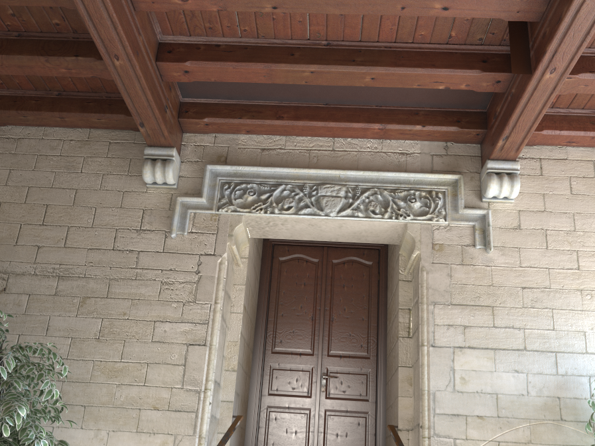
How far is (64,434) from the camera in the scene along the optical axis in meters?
3.43

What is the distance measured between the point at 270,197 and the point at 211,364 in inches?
46.2

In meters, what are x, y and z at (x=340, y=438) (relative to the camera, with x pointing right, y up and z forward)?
(0.34, -1.68, 4.48)

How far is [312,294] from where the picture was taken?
4.97 metres

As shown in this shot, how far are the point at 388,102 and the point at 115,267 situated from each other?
213 centimetres

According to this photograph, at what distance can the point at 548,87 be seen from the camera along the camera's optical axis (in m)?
3.18

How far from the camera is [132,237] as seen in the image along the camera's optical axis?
3933 mm

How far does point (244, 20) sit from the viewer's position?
3.44 m

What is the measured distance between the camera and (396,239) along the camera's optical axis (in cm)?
418

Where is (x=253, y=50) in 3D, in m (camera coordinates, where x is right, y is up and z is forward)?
(-0.26, 1.02, 3.56)

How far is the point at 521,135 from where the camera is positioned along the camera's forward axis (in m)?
3.60

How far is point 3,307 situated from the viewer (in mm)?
3766

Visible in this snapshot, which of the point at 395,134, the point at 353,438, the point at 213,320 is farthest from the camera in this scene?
the point at 353,438

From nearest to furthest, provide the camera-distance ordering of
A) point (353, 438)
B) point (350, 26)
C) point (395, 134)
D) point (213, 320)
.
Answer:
point (350, 26) → point (213, 320) → point (395, 134) → point (353, 438)

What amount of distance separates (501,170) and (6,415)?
3166mm

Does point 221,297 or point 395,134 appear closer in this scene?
point 221,297

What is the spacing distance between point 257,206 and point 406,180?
1.03 metres

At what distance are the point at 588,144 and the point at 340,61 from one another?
186 centimetres

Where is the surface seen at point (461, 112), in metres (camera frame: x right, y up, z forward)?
(1.11, 0.74, 4.02)

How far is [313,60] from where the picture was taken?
3.52 meters

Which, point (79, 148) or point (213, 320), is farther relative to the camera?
point (79, 148)

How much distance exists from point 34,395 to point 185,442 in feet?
2.91

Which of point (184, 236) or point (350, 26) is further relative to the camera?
point (184, 236)
